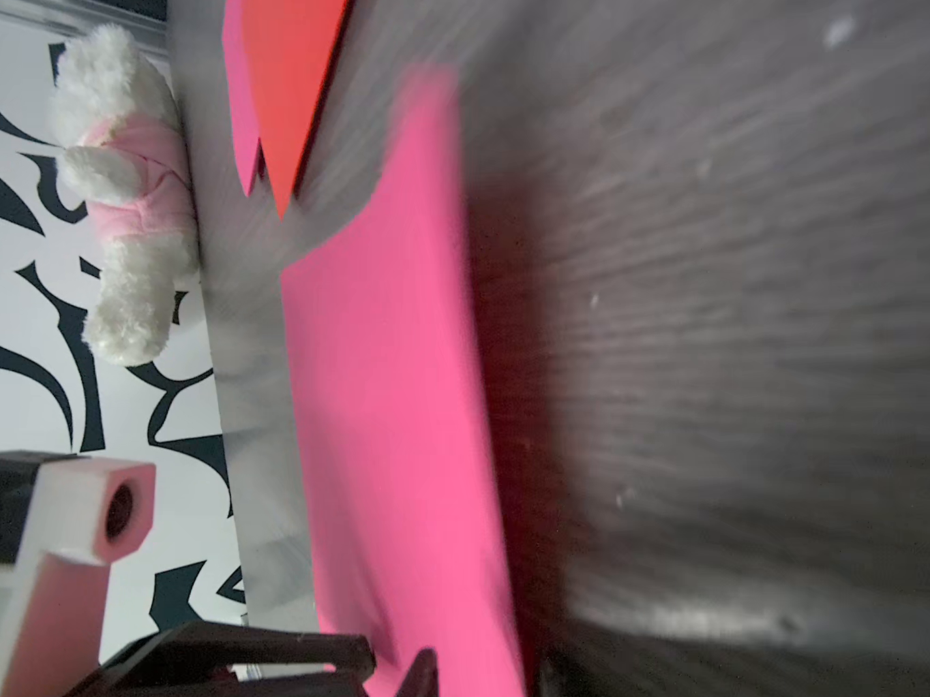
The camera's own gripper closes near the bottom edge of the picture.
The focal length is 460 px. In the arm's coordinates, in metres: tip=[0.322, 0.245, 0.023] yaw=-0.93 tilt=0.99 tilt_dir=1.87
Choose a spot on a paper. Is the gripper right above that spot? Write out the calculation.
Paper: pixel (289, 26)
Going straight down, the gripper lands at: (530, 657)
Gap right in the image ~ -0.127 m
Gap up in the image ~ 0.164 m
Image right, in the arm's axes = (cos(yaw), sin(yaw)) = (cos(-0.93), sin(-0.93)) = (0.598, -0.802)
Image up, in the arm's axes = (-sin(yaw), cos(yaw)) = (0.802, 0.598)
Move = gap right * image right + gap up * image up = -0.127 * (0.598, -0.802) + 0.164 * (0.802, 0.598) = (0.056, 0.200) m
New position = tip + move = (0.322, 0.245) + (0.056, 0.200) = (0.378, 0.445) m
Distance to move = sqrt(0.056**2 + 0.200**2) = 0.208 m
Lined up (within 0.02 m)? 0.208 >= 0.02, so no
